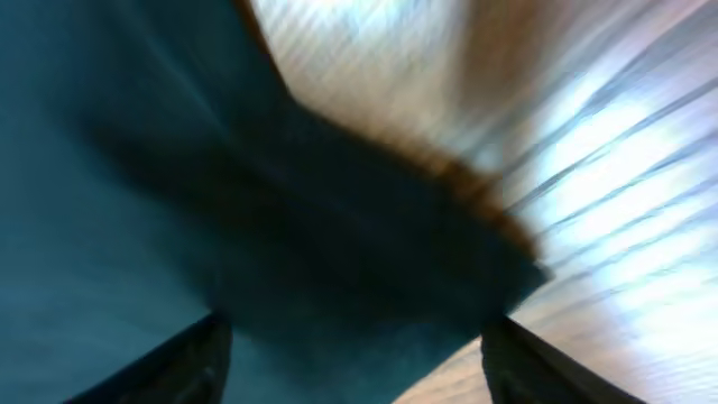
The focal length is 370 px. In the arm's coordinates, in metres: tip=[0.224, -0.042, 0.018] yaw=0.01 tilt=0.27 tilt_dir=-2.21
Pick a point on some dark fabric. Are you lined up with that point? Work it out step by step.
Dark fabric: pixel (193, 200)
Where the gripper would land: (369, 264)
Error right in the image ≈ -0.054 m
Error up in the image ≈ 0.020 m
Image right, in the arm's axes = (cos(yaw), sin(yaw)) = (cos(0.01), sin(0.01)) = (1.000, 0.010)
Image up, in the arm's axes = (-sin(yaw), cos(yaw)) = (-0.010, 1.000)
Move = error right · image right + error up · image up = -0.054 · (1.000, 0.010) + 0.020 · (-0.010, 1.000) = (-0.054, 0.019) m
New position = tip + move = (0.224, -0.042) + (-0.054, 0.019) = (0.170, -0.023) m
Length of the move = √((-0.054)² + 0.019²) = 0.057 m
Lined up (within 0.02 m)? 0.057 ≥ 0.02, so no
